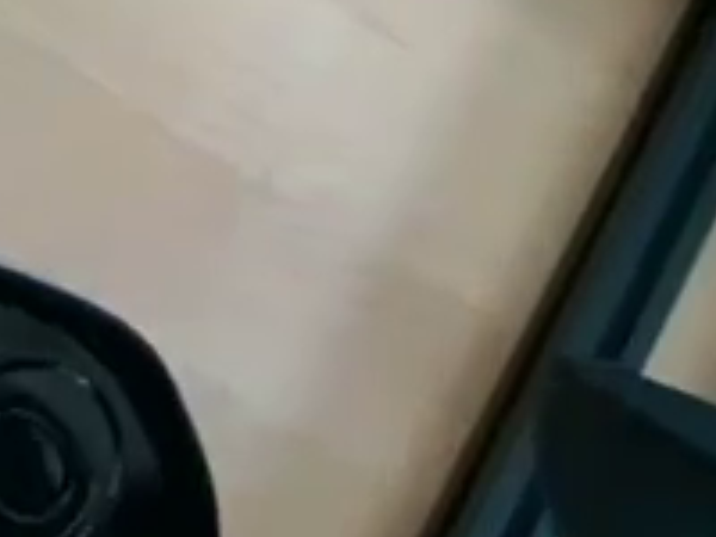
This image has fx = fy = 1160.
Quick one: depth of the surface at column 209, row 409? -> 26.4 cm.
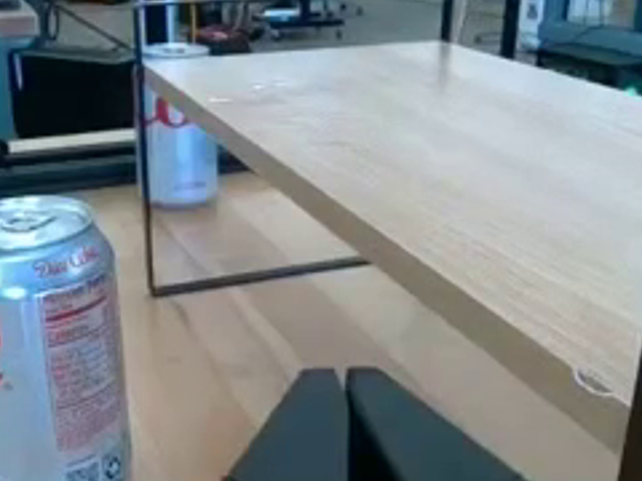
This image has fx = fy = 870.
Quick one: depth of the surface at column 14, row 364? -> 29.9 cm.
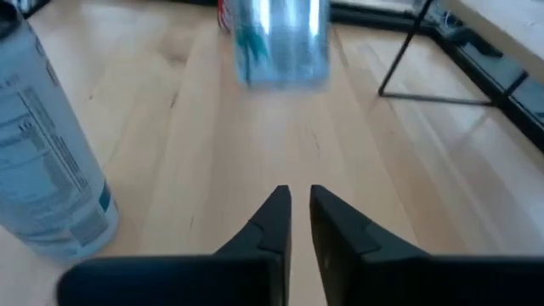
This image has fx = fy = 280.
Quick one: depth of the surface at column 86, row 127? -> 27.9 cm.
